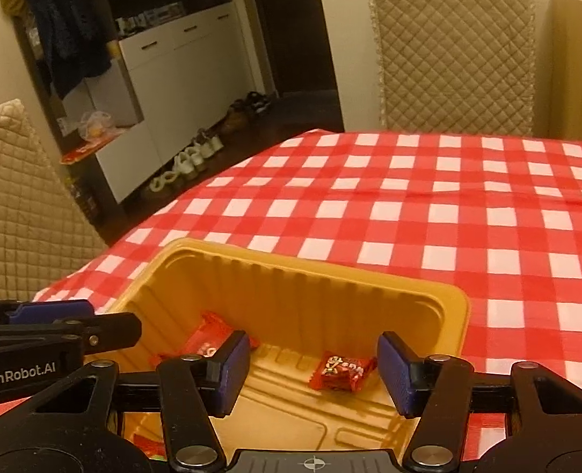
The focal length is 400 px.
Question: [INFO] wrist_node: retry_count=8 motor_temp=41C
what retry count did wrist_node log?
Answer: 8 retries

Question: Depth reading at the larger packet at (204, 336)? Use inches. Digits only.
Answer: 10

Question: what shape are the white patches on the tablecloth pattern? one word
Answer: square

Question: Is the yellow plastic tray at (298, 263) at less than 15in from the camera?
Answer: yes

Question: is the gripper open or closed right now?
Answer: The gripper is open, with a gap between its two fingers.

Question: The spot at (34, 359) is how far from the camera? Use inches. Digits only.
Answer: 5

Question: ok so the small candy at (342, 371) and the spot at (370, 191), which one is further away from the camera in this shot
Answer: spot at (370, 191)

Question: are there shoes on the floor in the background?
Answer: yes, several pairs

